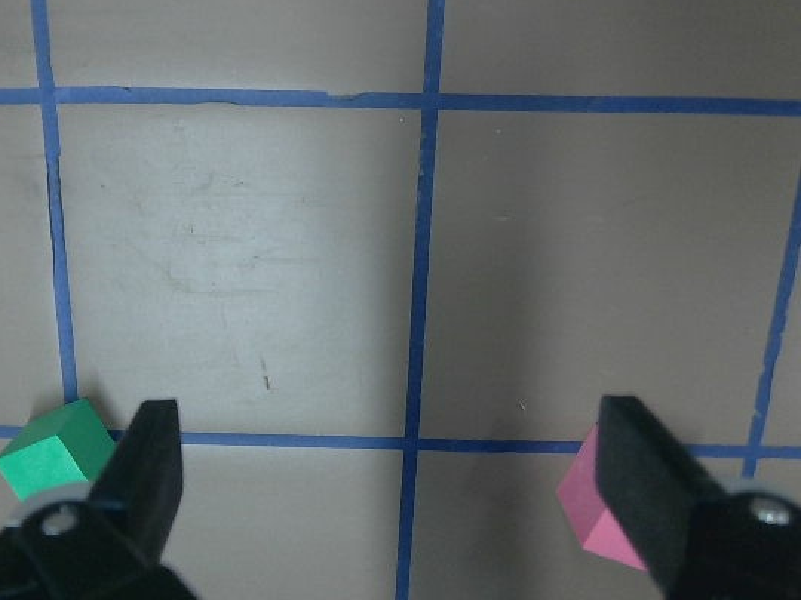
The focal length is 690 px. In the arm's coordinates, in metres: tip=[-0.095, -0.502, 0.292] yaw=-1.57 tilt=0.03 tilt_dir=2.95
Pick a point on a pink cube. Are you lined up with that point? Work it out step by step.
Pink cube: at (601, 537)
Where the gripper would land: (369, 195)
Gap right in the picture ≈ 0.145 m
Gap up in the picture ≈ -0.214 m
Picture right, in the arm's axes = (cos(yaw), sin(yaw)) = (cos(-1.57), sin(-1.57)) = (0.001, -1.000)
Picture up, in the arm's axes = (-sin(yaw), cos(yaw)) = (1.000, 0.001)
Move = gap right × picture right + gap up × picture up = 0.145 × (0.001, -1.000) + (-0.214) × (1.000, 0.001) = (-0.214, -0.145) m
Target = tip + move = (-0.095, -0.502) + (-0.214, -0.145) = (-0.309, -0.647) m
Distance to move = √((-0.214)² + (-0.145)²) = 0.258 m
Lined up (within 0.02 m)? 0.258 ≥ 0.02, so no
